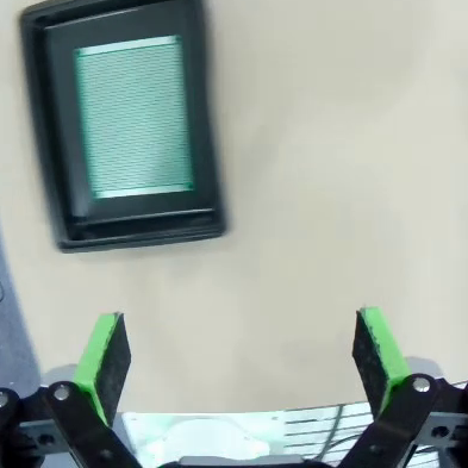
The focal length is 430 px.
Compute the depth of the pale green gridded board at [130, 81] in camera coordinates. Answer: 30.9cm
